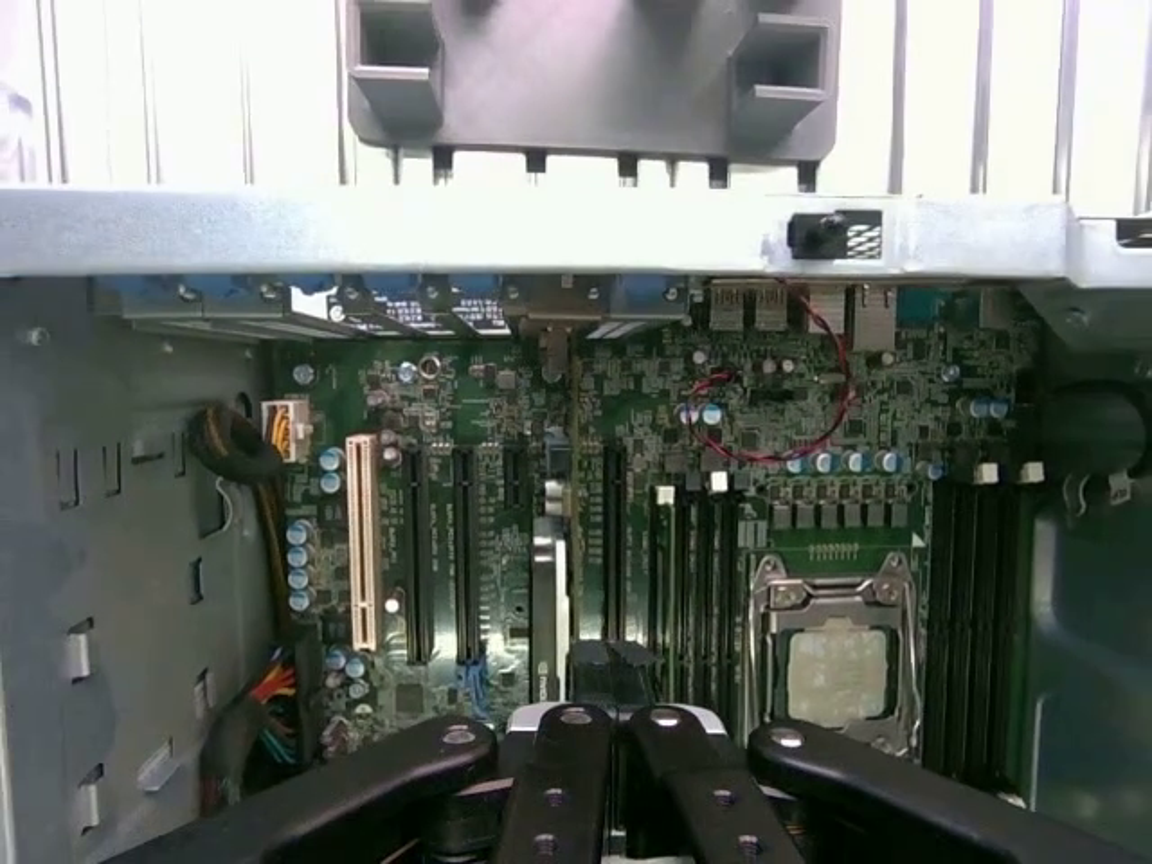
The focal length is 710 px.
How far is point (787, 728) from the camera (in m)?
0.104
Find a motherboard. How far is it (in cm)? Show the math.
Location: (729, 467)
Edge pixels: (289, 520), (933, 518)
Apparent size = √((933 - 289)² + (520 - 518)²) = 644 px
True size ≈ 27.3 cm
Distance = focal length · true size / apparent size = 710 · 27.3 / 644 = 30.1 cm
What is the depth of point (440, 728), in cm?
10.1
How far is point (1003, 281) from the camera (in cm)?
15.7
